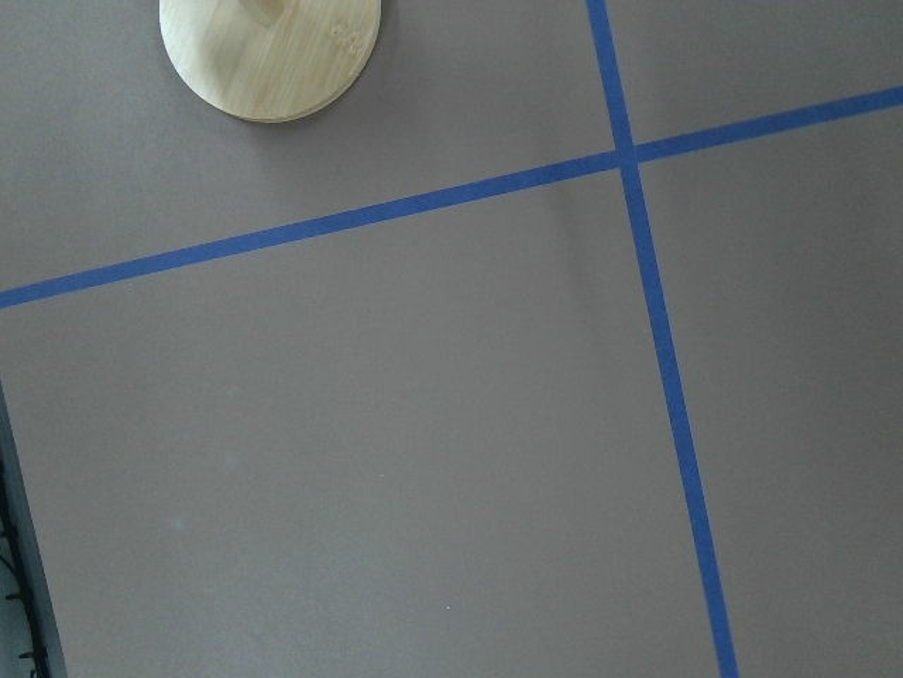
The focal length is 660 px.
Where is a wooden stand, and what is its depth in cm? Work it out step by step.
Position in the image: (264, 60)
Endpoints: (172, 61), (366, 61)
Size in the image = 366 − 172 = 194 px
True size ≈ 11.0 cm
Depth = focal length × true size / size in the image = 660 × 11.0 / 194 = 37.4 cm
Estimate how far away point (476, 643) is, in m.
0.38
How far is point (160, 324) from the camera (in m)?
0.39
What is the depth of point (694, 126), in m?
0.36
